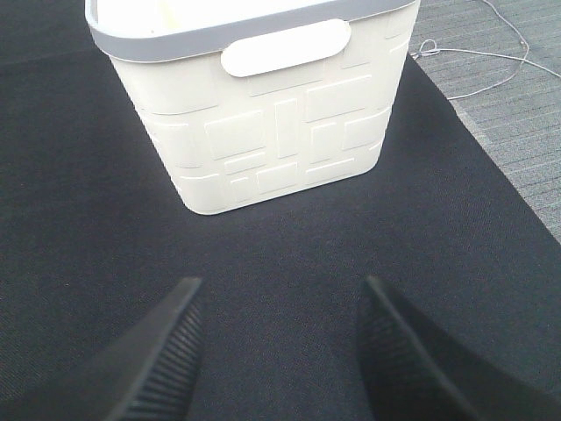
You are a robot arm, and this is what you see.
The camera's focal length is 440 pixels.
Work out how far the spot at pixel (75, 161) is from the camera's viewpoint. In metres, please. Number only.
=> 0.46
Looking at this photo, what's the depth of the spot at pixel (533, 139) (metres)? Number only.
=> 1.24
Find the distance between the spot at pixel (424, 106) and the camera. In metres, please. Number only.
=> 0.48
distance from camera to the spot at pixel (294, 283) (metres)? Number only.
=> 0.36
